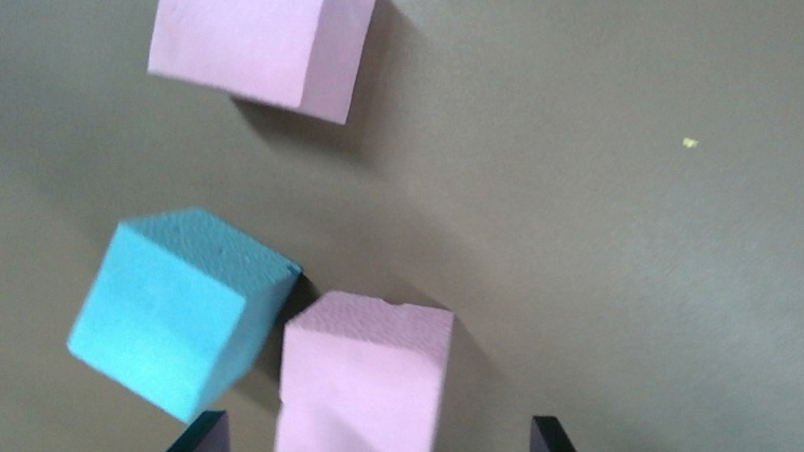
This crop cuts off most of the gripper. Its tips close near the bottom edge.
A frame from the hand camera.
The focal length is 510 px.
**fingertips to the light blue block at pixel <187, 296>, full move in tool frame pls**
Left 7.5 cm, then up 4.1 cm, then forward 3.3 cm.

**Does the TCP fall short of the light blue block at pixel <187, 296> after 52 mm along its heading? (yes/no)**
No.

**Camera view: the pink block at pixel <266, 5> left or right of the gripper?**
Left.

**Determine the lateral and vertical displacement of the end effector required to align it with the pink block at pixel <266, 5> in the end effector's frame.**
Left 3.9 cm, then up 14.3 cm.

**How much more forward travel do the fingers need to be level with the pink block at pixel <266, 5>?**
2.0 cm.

